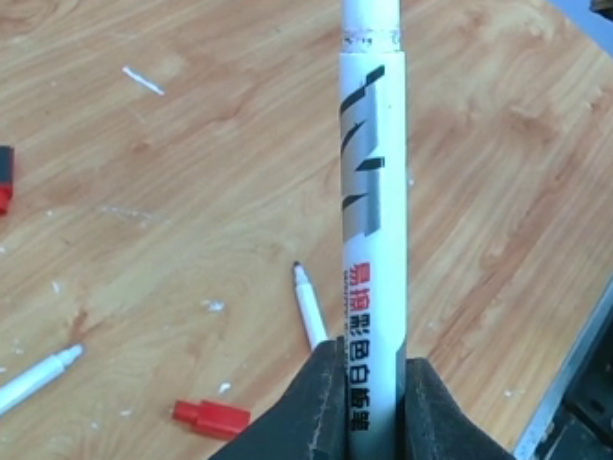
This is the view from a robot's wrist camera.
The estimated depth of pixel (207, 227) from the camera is 39.0 centimetres.
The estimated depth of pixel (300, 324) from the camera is 37.8 centimetres.
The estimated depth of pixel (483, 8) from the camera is 59.6 centimetres.
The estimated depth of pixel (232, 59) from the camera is 46.1 centimetres.
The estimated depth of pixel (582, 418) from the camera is 40.4 centimetres.
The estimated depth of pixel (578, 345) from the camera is 43.5 centimetres.
